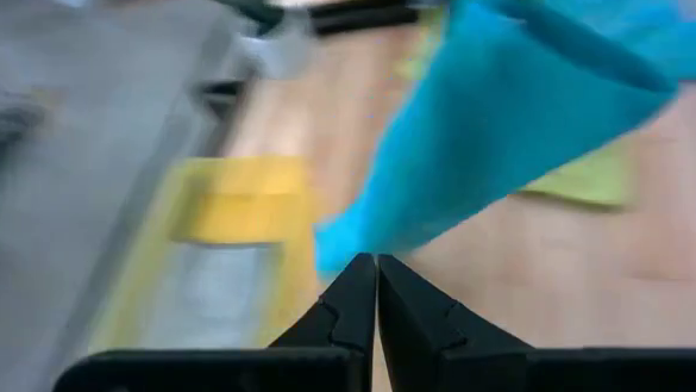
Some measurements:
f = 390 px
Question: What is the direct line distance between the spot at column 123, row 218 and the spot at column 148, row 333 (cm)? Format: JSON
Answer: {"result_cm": 165.9}

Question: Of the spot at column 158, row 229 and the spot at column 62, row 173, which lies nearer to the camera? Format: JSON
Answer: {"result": "spot at column 158, row 229"}

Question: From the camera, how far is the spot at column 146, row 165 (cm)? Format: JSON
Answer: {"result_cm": 199.3}

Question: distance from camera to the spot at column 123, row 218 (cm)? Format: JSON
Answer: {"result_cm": 182.3}

